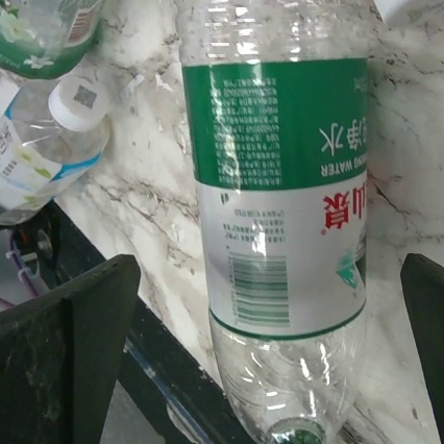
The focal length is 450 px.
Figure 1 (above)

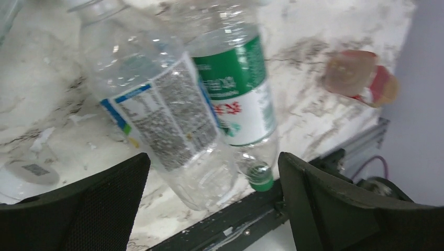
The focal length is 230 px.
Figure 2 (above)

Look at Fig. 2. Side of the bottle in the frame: left.
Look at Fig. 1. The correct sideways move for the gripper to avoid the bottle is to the right.
